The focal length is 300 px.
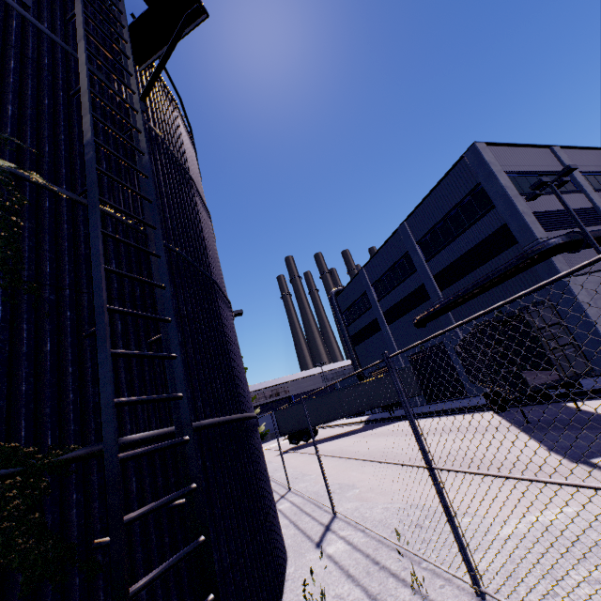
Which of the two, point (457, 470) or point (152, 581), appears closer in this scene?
point (152, 581)

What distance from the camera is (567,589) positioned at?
345 centimetres

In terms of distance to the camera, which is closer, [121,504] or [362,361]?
[121,504]

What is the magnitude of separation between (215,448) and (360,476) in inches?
348

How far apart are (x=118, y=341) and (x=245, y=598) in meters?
3.76

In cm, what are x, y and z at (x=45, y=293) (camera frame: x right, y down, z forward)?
(-267, -7, 314)

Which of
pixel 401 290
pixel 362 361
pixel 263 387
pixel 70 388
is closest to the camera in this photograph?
pixel 70 388

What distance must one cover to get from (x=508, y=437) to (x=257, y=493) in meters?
9.39

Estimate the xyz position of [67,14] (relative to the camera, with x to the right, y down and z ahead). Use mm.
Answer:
(-4119, -5048, 5305)

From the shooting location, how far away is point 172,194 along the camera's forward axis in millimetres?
6297

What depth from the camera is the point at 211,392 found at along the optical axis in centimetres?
502

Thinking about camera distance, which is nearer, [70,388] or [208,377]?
[70,388]

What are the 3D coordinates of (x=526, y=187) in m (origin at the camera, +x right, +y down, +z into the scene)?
(14.64, -7.34, 19.48)

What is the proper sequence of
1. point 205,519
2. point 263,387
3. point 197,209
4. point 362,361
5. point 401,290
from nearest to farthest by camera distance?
point 205,519, point 197,209, point 401,290, point 362,361, point 263,387

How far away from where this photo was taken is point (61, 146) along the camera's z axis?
160 inches

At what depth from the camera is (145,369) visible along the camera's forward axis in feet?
12.6

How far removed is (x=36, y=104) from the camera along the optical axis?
399cm

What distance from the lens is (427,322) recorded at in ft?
80.0

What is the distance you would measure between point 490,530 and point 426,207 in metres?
23.1

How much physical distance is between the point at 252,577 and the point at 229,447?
1739mm

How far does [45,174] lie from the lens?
3.70m

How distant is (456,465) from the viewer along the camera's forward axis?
9.16 m

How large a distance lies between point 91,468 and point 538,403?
17.2 m
